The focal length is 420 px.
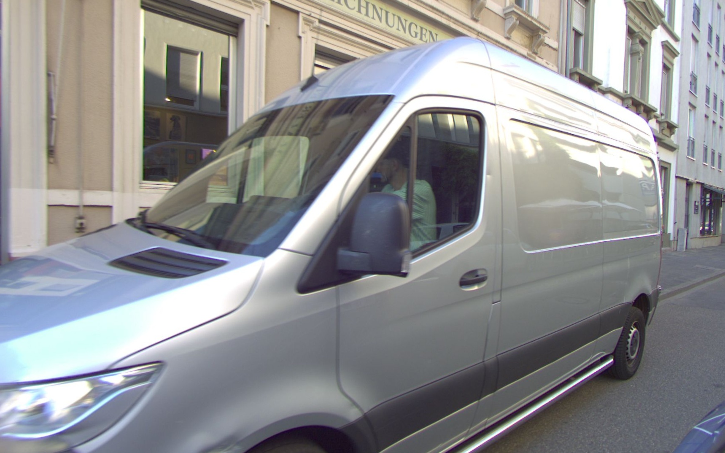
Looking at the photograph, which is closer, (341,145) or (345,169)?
(345,169)

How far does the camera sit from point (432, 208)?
236 cm

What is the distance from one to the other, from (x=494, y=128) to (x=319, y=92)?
98 centimetres

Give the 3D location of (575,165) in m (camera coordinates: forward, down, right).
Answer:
(3.00, -0.43, 1.55)

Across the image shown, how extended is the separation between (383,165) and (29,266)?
1.52m

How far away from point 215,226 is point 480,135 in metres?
1.53

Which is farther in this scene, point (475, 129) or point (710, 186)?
point (710, 186)

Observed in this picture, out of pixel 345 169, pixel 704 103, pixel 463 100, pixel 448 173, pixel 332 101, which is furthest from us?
pixel 704 103

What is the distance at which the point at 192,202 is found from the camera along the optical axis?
9.60ft

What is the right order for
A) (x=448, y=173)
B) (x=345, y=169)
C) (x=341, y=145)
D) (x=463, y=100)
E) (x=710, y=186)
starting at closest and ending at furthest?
(x=345, y=169)
(x=341, y=145)
(x=463, y=100)
(x=448, y=173)
(x=710, y=186)

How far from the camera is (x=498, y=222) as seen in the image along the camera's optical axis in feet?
7.54

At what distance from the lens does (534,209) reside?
2583 millimetres

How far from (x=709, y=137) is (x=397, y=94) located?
26.0 m

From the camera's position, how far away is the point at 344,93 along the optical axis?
210cm

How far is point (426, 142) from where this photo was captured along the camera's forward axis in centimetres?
216

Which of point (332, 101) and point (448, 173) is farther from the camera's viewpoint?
point (448, 173)

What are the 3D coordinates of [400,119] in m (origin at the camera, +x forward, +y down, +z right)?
(1.72, -0.43, 0.16)

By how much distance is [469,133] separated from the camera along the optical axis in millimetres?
2485

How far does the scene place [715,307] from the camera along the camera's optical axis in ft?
24.0

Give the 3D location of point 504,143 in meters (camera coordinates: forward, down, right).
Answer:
(2.37, -0.46, 0.81)

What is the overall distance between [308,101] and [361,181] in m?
0.89

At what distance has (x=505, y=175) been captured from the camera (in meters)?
2.39

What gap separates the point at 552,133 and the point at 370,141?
1653mm
